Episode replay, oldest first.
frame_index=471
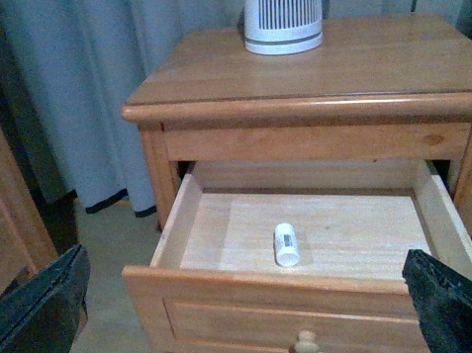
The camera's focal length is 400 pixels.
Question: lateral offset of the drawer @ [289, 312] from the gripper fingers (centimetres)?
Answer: right: 7.0 cm

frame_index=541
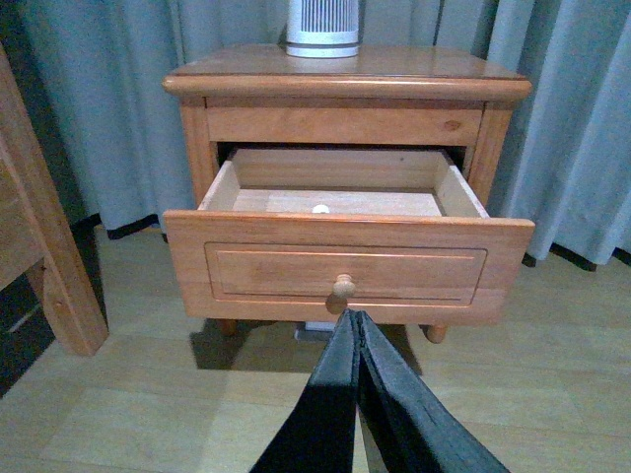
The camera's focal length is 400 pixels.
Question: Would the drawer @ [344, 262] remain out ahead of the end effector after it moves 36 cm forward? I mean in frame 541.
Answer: no

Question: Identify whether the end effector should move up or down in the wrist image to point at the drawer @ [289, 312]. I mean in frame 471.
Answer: down

